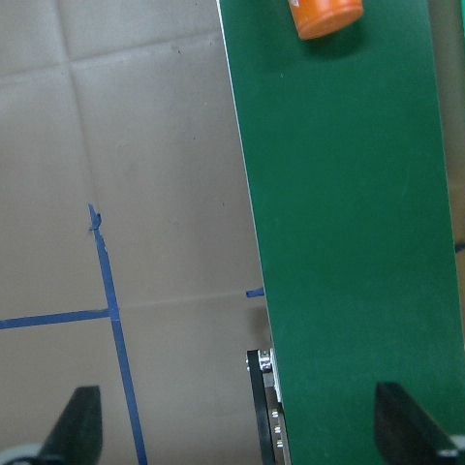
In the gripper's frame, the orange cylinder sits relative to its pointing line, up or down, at 0.191 m up.
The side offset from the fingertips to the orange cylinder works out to 0.067 m to the right.
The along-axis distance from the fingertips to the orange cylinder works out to 0.164 m.
